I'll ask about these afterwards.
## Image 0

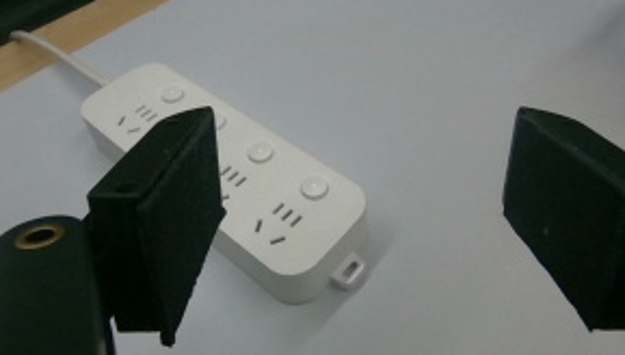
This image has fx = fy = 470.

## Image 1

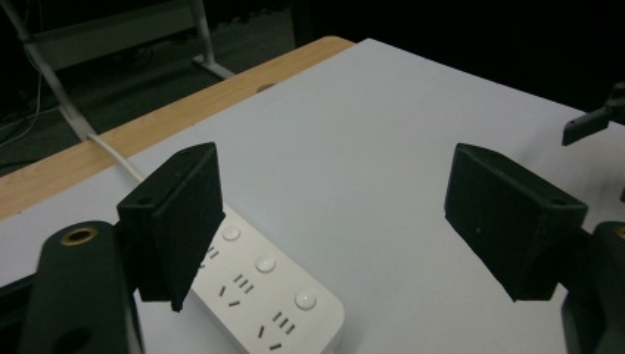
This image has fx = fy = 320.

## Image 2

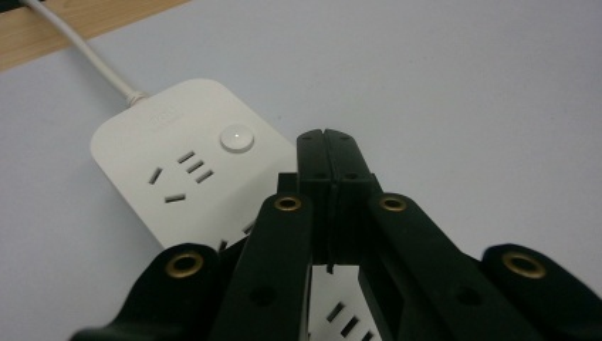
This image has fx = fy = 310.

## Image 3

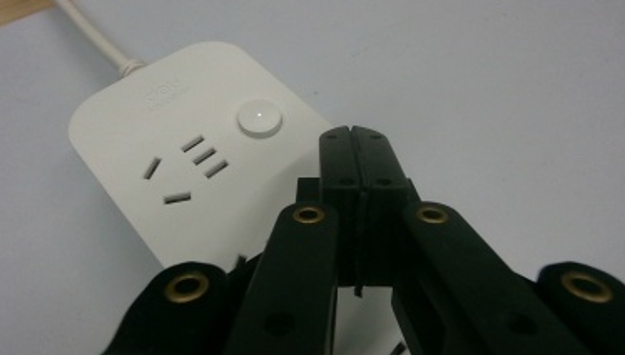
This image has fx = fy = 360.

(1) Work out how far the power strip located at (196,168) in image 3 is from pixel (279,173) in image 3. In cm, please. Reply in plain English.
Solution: The actual distance between the power strip located at (196,168) in image 3 and pixel (279,173) in image 3 is close to 2.6 cm.
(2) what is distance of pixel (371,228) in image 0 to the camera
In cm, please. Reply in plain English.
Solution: The distance from the camera to pixel (371,228) in image 0 comes out to 27.6 cm.
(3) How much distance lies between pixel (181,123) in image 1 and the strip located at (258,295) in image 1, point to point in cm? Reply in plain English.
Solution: Straight-line distance, pixel (181,123) in image 1 to the strip located at (258,295) in image 1: 31.7 cm.
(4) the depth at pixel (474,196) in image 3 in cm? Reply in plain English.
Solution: The z-distance from the camera to pixel (474,196) in image 3 is 14.7 cm.
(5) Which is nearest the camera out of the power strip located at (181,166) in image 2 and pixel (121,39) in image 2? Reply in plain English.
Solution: For the power strip located at (181,166) in image 2 versus pixel (121,39) in image 2, closer to the camera is the power strip located at (181,166) in image 2.
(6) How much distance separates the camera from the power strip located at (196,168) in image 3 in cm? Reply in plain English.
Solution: The power strip located at (196,168) in image 3 has a depth from the camera of 11.2 cm.
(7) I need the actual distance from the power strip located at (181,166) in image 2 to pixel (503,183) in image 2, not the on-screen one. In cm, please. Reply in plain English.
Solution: The 3D distance between the power strip located at (181,166) in image 2 and pixel (503,183) in image 2 comes to 17.6 cm.
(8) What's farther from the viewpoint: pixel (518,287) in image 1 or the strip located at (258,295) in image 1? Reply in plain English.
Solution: Between the strip located at (258,295) in image 1 and pixel (518,287) in image 1, the one that lies farther from the camera is the strip located at (258,295) in image 1.
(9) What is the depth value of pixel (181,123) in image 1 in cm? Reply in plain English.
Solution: Seen from the camera, pixel (181,123) in image 1 lies at a depth of 45.8 cm.
